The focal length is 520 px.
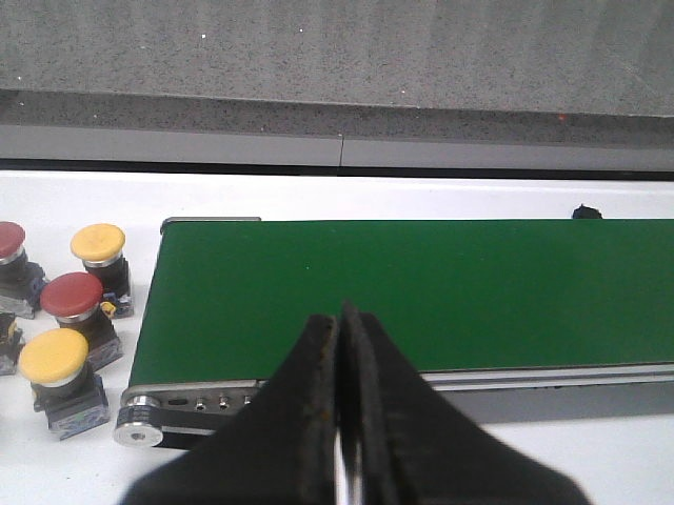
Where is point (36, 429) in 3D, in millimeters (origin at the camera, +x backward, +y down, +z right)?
(-355, 137, -206)

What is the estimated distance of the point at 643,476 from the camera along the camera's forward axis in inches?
14.30

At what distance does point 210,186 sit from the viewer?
1.853 feet

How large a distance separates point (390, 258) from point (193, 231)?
0.16 metres

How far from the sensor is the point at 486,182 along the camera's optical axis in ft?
2.02

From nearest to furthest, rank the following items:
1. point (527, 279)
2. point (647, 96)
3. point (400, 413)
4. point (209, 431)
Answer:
point (400, 413) < point (209, 431) < point (527, 279) < point (647, 96)

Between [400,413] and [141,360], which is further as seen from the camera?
[141,360]

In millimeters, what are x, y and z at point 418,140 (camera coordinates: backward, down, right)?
(-575, -99, 90)

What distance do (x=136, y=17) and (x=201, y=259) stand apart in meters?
0.41

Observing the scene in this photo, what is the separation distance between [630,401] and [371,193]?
31.3 cm

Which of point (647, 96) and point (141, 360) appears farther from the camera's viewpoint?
point (647, 96)

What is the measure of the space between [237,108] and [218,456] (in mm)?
500

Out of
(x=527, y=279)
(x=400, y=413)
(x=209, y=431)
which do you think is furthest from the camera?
(x=527, y=279)

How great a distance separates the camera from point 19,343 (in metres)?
0.39

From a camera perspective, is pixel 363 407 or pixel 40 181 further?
pixel 40 181

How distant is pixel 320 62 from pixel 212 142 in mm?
158

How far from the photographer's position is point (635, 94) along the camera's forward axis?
0.61 meters

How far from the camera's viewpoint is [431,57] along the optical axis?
0.64 meters

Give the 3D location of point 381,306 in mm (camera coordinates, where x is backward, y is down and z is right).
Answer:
(-372, 56, 32)

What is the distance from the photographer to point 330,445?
2.76 inches

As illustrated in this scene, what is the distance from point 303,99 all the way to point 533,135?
0.851ft

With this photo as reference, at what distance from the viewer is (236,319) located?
0.35 meters

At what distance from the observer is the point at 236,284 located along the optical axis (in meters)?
0.38
